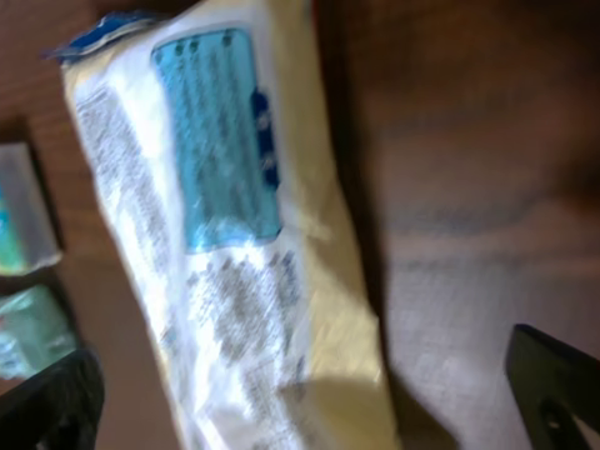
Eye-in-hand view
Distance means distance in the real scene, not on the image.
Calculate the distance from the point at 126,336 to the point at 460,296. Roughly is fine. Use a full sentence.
A straight line from the point at 126,336 to the point at 460,296 would be 0.20 metres long.

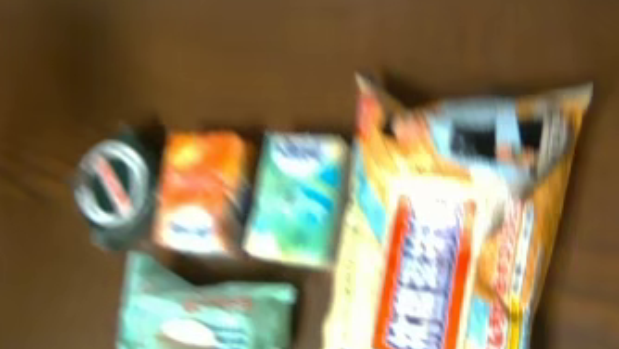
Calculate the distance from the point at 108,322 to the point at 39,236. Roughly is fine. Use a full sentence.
A straight line from the point at 108,322 to the point at 39,236 would be 0.10 metres long.

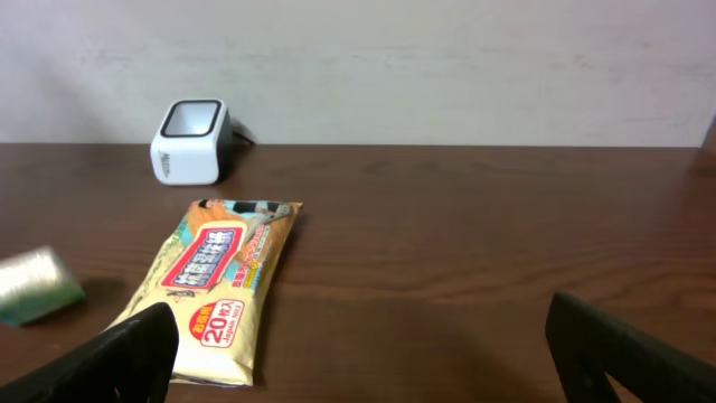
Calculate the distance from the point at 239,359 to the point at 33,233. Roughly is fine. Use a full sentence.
A straight line from the point at 239,359 to the point at 33,233 would be 0.35 metres long.

